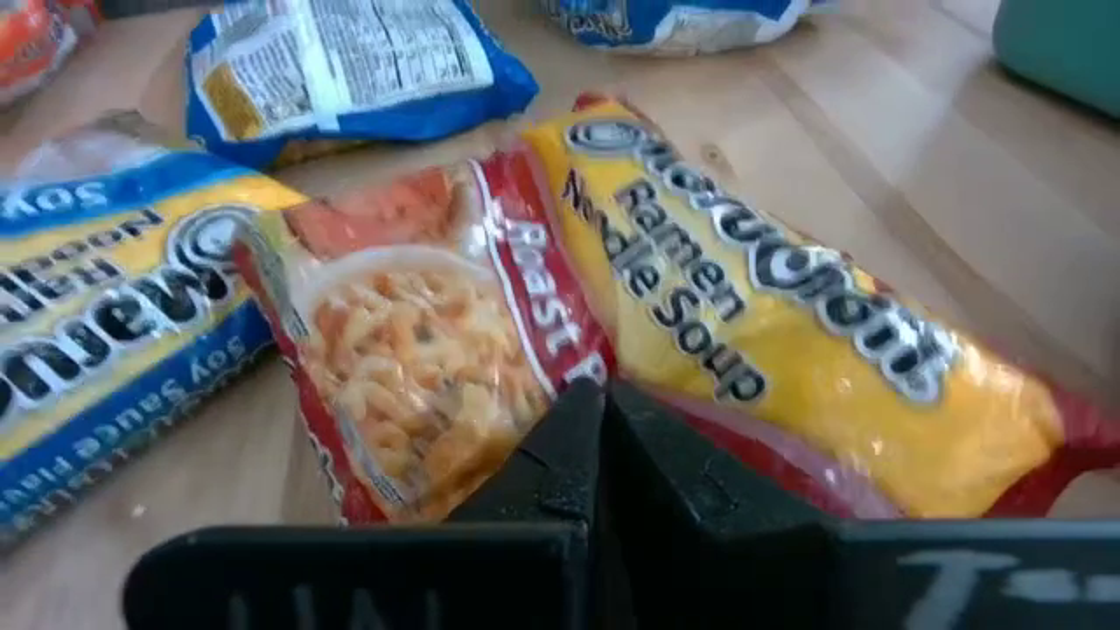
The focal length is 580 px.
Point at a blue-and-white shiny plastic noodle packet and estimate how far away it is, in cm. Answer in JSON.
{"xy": [321, 76], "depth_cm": 18.3}
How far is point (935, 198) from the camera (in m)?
0.176
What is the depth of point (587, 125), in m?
0.125
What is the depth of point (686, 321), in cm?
9.7
